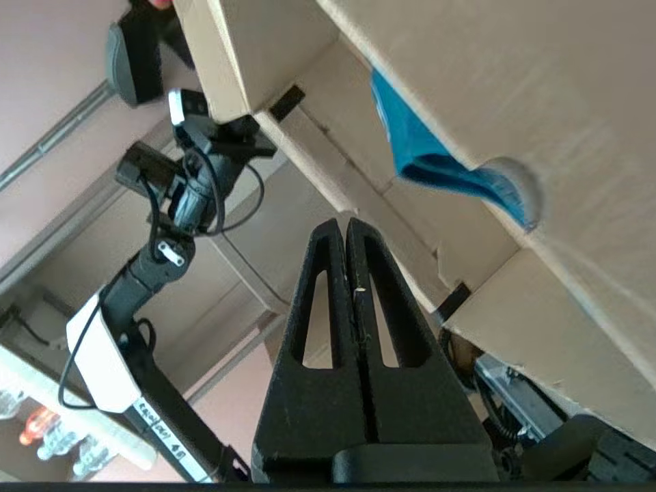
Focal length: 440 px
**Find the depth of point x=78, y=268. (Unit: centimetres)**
Roughly 110.8 centimetres

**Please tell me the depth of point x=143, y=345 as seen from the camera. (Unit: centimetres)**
Roughly 60.2 centimetres

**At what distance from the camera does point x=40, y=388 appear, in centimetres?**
Roughly 77.9 centimetres

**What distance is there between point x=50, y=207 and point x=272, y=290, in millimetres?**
Roughly 597 millimetres

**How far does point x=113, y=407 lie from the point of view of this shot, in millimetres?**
Roughly 574 millimetres

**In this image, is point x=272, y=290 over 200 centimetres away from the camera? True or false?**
False

